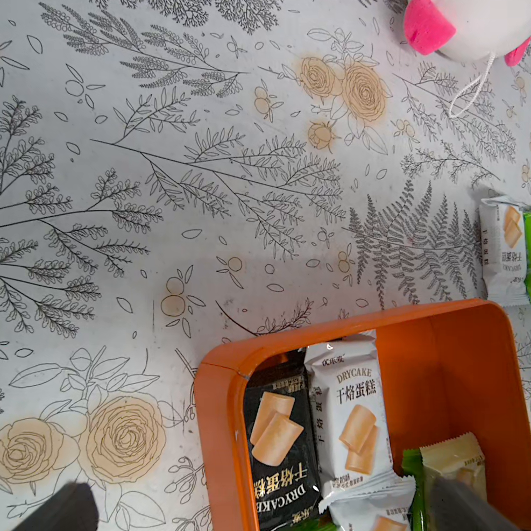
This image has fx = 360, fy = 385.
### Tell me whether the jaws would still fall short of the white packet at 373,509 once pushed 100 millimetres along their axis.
no

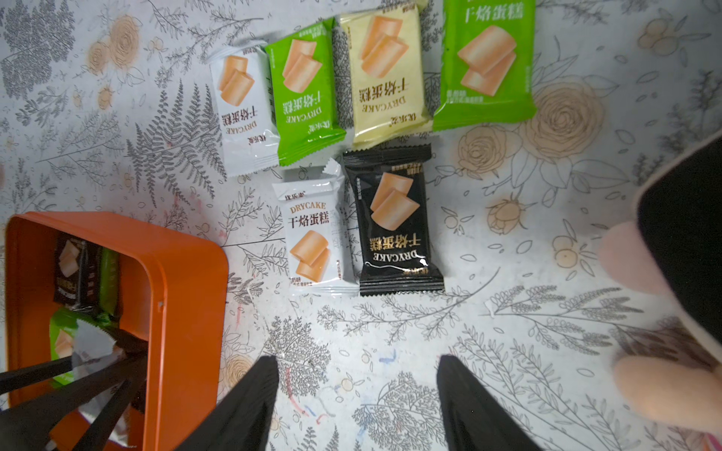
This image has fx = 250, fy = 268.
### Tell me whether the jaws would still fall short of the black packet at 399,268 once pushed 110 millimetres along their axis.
no

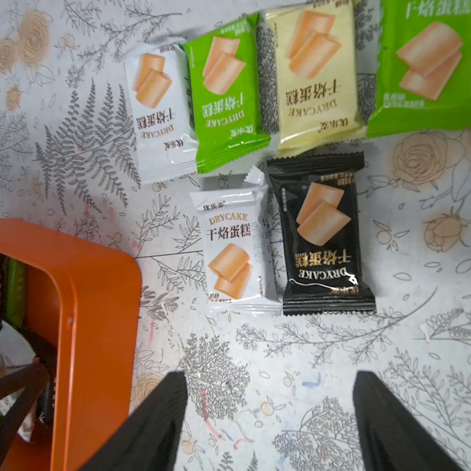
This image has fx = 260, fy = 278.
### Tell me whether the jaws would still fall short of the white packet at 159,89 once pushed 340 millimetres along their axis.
no

